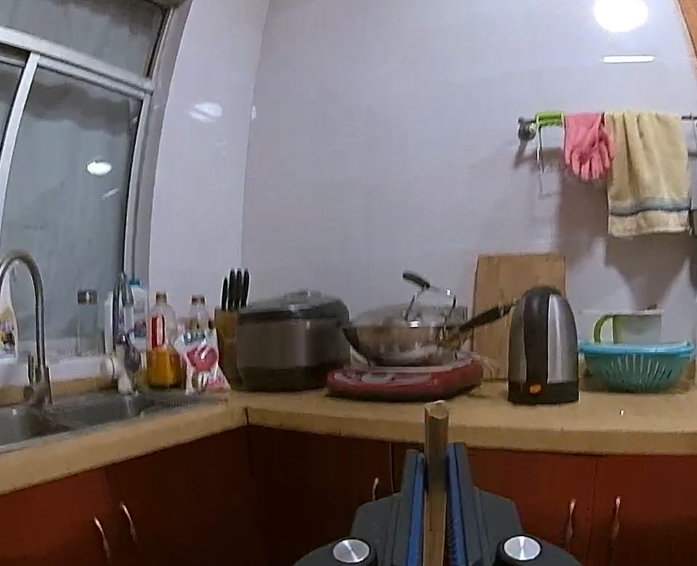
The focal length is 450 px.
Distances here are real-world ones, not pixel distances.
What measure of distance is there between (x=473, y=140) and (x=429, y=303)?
0.632m

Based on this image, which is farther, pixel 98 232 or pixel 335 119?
pixel 335 119

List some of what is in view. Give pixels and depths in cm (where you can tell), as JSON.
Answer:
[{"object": "L-shaped counter", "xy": [614, 418], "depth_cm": 62.0}, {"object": "upright wooden chopstick", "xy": [433, 502]}]

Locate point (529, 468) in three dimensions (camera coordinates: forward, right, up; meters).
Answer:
(0.619, 0.282, -0.292)

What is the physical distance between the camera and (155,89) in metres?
1.500

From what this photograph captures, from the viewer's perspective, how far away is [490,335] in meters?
1.156

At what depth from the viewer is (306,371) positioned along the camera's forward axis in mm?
1069

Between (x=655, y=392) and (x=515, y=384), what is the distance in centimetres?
34.6

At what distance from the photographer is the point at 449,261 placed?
4.308ft

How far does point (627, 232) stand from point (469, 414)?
670 mm

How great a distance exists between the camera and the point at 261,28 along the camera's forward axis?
6.129ft

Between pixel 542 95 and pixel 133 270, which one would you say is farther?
pixel 133 270

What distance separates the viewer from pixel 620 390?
0.837 metres

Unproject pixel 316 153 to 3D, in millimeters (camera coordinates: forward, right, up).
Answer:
(1616, -132, 482)

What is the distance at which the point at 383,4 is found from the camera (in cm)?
153.7

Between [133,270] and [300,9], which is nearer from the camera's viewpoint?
[133,270]

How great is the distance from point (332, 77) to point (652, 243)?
127.7cm

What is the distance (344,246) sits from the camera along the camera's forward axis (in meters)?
1.512
